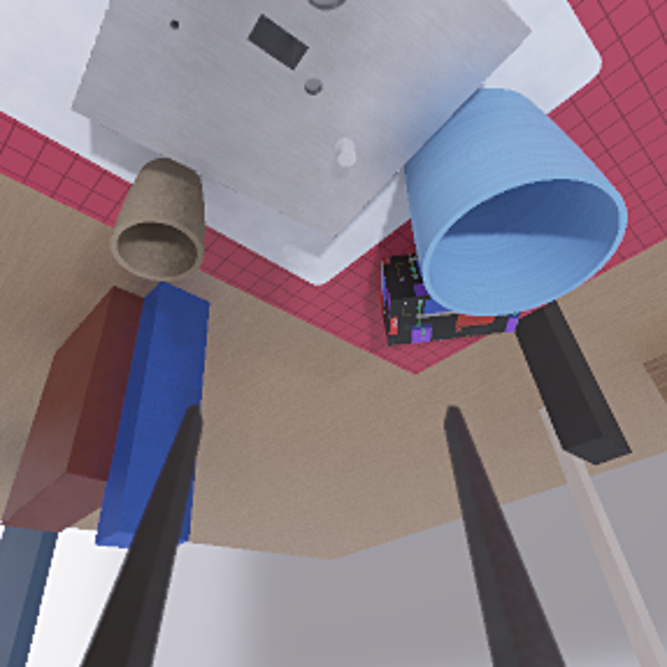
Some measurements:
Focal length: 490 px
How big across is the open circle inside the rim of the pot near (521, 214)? About 13 cm
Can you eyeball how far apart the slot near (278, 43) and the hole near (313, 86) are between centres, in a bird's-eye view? About 3 cm
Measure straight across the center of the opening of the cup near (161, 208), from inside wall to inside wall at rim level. About 6 cm
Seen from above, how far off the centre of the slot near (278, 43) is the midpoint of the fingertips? About 2 cm
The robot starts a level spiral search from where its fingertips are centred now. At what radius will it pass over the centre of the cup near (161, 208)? About 18 cm
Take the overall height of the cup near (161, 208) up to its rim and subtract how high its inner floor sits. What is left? About 8 cm
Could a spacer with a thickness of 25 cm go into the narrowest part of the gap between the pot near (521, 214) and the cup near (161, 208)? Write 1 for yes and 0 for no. 0
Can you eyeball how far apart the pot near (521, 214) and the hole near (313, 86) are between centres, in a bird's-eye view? About 17 cm
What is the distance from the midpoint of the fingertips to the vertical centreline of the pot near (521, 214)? About 20 cm
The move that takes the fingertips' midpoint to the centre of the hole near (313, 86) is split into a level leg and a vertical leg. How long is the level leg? About 5 cm
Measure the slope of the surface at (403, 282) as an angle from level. About 90°
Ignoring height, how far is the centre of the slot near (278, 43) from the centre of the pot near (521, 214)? About 20 cm
